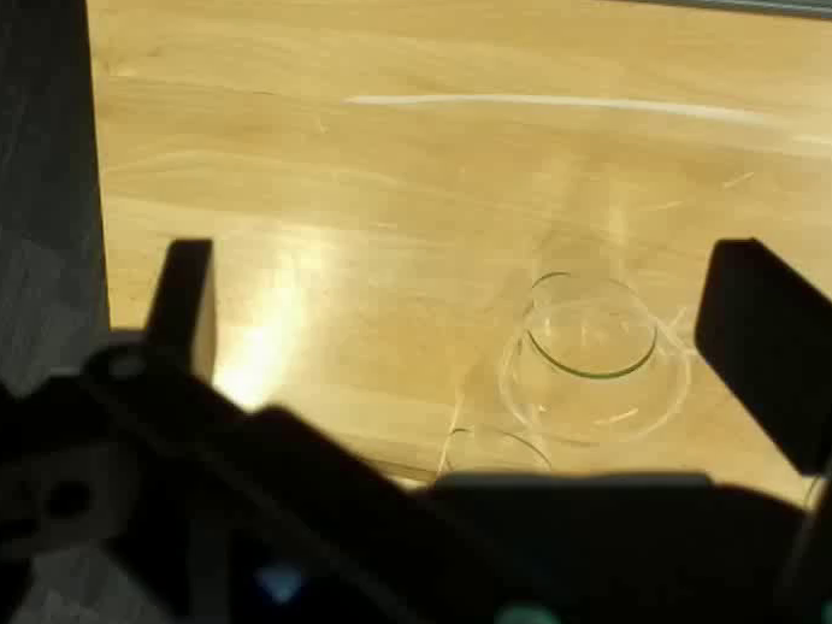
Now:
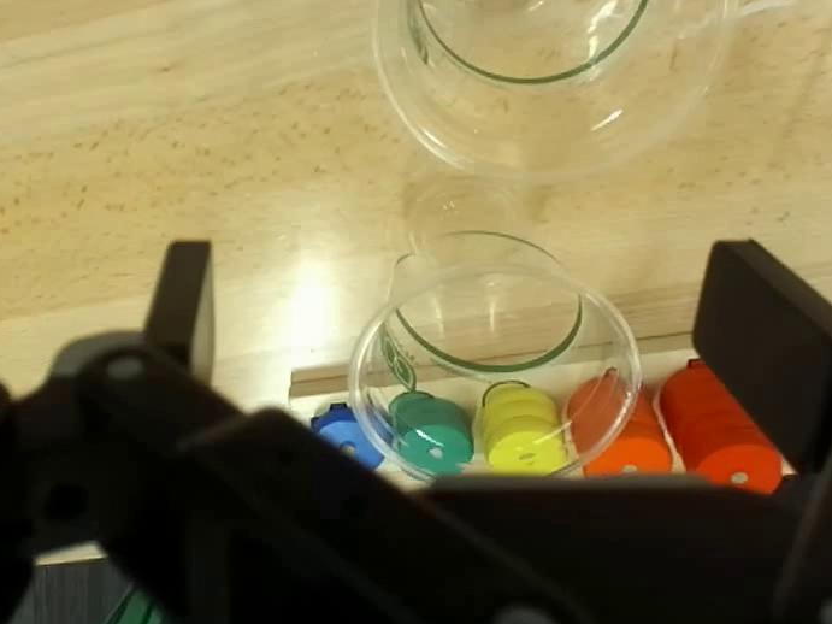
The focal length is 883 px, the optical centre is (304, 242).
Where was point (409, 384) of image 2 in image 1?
hidden
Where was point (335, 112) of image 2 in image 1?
[450, 321]
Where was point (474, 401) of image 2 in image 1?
hidden
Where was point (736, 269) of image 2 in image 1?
on the gripper
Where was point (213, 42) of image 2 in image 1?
[394, 262]
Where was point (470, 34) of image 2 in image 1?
[546, 309]
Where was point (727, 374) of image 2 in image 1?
on the gripper
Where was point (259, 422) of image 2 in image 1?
on the gripper
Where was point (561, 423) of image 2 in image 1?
hidden
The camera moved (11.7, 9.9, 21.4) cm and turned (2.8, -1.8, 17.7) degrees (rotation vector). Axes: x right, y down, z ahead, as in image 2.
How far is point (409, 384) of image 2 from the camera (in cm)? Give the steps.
In image 1: hidden, so can't triangulate
Estimated depth: about 41.8 cm
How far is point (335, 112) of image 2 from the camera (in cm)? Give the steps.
In image 1: (450, 321)
Lens distortion: small
With the camera's turn undone = (450, 321) rotated by (-2.8, 1.8, -17.7) degrees = (503, 312)
Shift in y = 312 - 112 = 200 px
Pixels from centre = 312 - 242 = 70 px
Depth = (focal length * move down - pixels from centre * move ahead) / shift = (883 * 9.9 - 70 * 21.4) / 200 = (8741.7 - 1498) / 200 = 7243.7 / 200 = 36.2 cm
